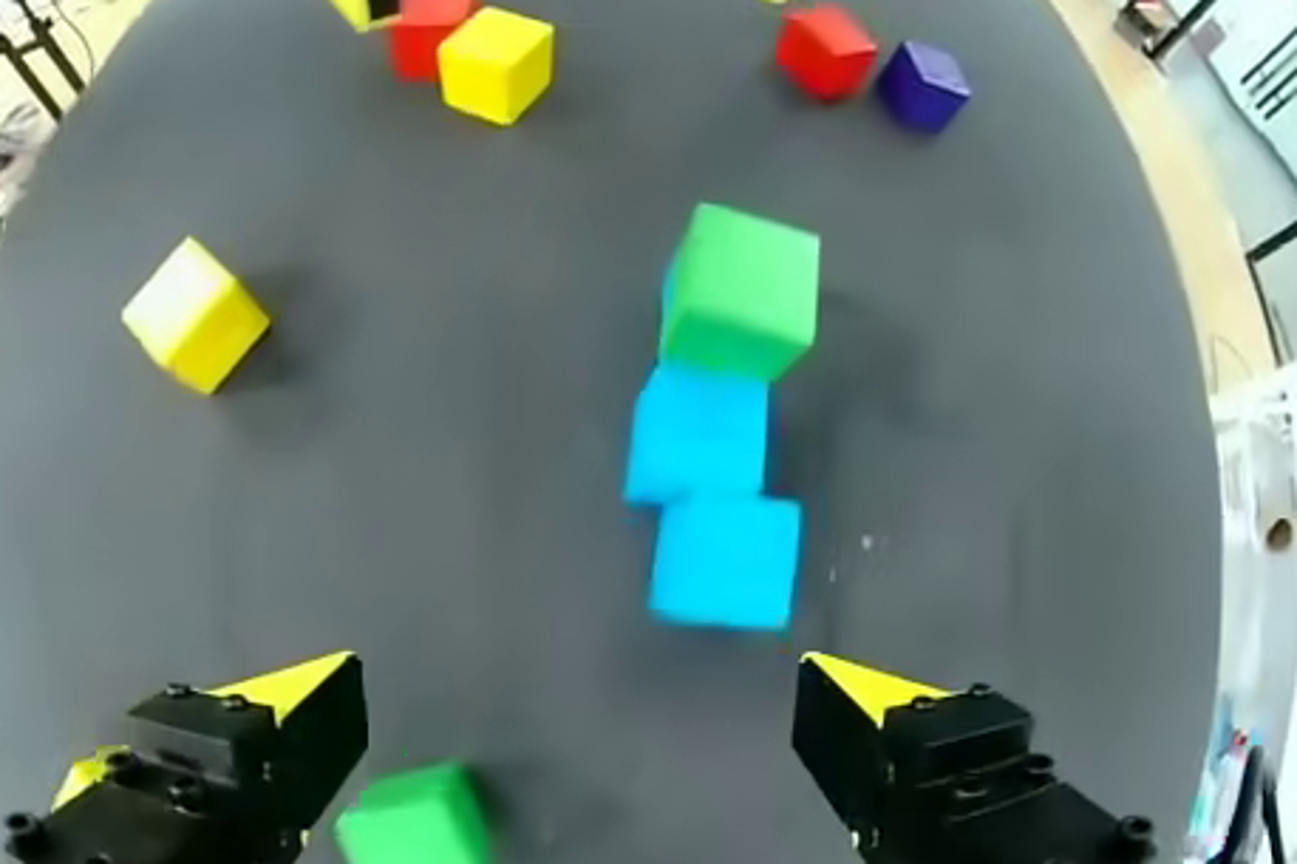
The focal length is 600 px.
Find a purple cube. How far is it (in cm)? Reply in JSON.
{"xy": [924, 80], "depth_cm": 19.6}
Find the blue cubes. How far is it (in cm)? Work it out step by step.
Pixel: (729, 562)
Edge pixels: (720, 624), (730, 497)
Apparent size = sqrt((730 - 720)**2 + (624 - 497)**2) = 127 px
Real size ~ 3.1 cm
Distance = focal length * real size / apparent size = 600 * 3.1 / 127 = 14.6 cm
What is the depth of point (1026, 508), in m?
0.186
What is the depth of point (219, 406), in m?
0.163
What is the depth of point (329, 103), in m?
0.193
